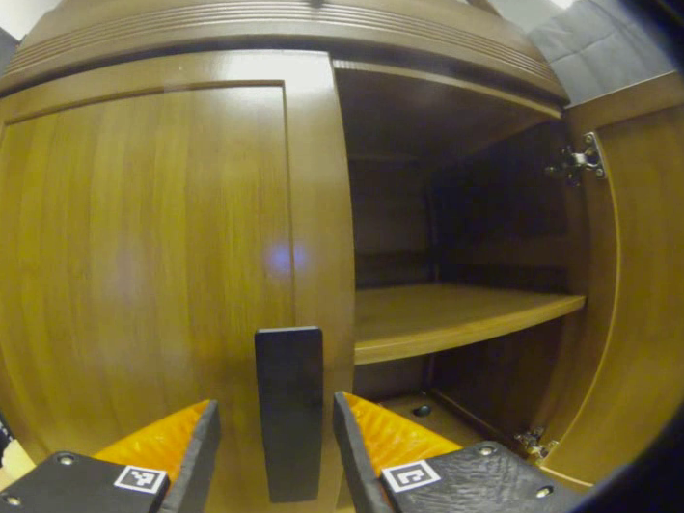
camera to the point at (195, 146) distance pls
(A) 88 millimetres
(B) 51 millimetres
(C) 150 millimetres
C
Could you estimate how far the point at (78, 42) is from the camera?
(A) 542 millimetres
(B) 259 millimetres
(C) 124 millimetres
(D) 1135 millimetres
C
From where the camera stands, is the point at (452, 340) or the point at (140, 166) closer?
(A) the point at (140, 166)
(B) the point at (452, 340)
A
